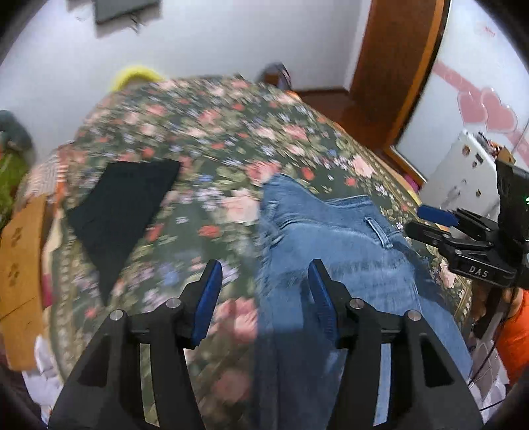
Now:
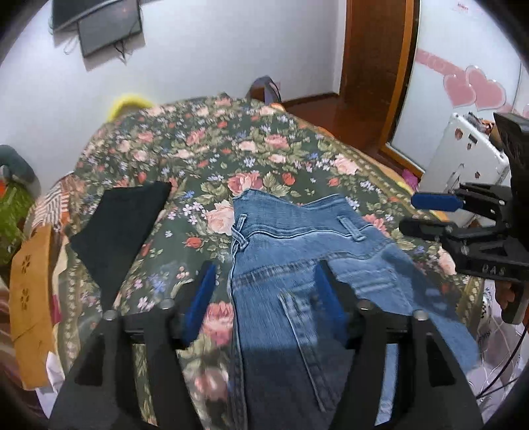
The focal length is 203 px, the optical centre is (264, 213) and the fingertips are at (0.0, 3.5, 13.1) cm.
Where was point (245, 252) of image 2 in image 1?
[278, 246]
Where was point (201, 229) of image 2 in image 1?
[218, 217]
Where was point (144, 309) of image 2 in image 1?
[152, 303]
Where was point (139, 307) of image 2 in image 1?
[146, 300]
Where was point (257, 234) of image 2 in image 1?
[290, 225]
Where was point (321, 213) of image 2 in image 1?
[349, 212]
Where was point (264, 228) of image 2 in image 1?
[297, 219]
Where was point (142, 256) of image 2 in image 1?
[148, 240]
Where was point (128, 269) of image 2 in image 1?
[129, 253]
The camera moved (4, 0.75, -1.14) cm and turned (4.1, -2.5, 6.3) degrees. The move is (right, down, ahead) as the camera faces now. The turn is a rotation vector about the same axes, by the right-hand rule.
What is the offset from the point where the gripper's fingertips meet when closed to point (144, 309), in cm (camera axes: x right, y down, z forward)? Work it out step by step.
In image 1: (152, 303)
Lens distortion: too large to triangulate
Estimated depth ≈ 18.2 cm
Right of the camera ≈ -13.6 cm
Down from the camera ≈ 10.9 cm
Offset = (right, down, depth) − fingertips = (-13.6, 10.9, 18.2) − (0.0, 3.5, 13.1) = (-13.6, 7.4, 5.1) cm
Between the fingers? no
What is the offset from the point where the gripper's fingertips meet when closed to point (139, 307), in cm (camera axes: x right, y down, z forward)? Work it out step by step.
In image 1: (146, 300)
Lens distortion: too large to triangulate
Estimated depth ≈ 18.3 cm
Right of the camera ≈ -14.5 cm
Down from the camera ≈ 10.8 cm
Offset = (right, down, depth) − fingertips = (-14.5, 10.8, 18.3) − (0.0, 3.5, 13.1) = (-14.5, 7.3, 5.2) cm
Between the fingers? no
